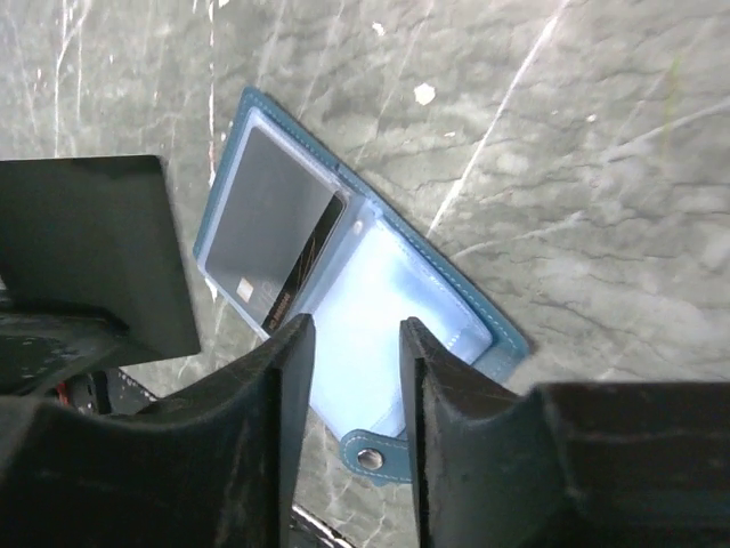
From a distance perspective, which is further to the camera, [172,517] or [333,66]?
[333,66]

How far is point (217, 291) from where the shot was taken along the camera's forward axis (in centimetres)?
25.3

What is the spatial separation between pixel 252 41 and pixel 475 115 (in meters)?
0.110

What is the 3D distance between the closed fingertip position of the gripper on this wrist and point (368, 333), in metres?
0.045

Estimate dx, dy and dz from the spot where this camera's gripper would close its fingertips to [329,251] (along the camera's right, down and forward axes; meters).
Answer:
(-0.015, -0.025, 0.034)

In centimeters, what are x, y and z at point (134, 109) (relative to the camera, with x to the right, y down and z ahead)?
(-13.9, -9.4, 25.8)

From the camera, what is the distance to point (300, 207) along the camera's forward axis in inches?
7.26

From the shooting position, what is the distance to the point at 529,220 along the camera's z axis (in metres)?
0.145

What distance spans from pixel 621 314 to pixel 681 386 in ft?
0.374

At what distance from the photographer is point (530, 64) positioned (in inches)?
5.29

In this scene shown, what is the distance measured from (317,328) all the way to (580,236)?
0.116m

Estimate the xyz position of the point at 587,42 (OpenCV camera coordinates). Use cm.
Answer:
(6.0, -6.4, 12.5)

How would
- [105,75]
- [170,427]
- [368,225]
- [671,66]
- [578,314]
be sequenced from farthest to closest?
1. [105,75]
2. [368,225]
3. [578,314]
4. [671,66]
5. [170,427]

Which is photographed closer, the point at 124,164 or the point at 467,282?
the point at 124,164

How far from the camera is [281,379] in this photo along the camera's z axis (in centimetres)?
10.5

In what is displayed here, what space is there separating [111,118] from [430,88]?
0.220 meters

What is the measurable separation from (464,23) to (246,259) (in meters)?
0.135

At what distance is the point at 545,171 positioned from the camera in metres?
0.139

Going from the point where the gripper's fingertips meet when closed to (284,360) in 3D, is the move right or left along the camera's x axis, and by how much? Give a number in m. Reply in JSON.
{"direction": "left", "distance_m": 0.019}

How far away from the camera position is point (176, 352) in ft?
0.560

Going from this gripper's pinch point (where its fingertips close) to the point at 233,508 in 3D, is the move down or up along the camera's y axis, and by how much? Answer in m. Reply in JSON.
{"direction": "down", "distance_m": 0.021}

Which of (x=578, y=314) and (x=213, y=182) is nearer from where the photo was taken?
(x=578, y=314)

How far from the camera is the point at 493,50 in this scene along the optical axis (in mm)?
140

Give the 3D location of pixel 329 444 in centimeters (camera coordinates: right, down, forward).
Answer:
(-2.3, 8.9, 22.8)

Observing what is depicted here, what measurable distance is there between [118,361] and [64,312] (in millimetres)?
24

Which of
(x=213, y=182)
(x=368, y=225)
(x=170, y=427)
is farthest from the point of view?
(x=213, y=182)

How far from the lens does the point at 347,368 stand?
0.670 ft
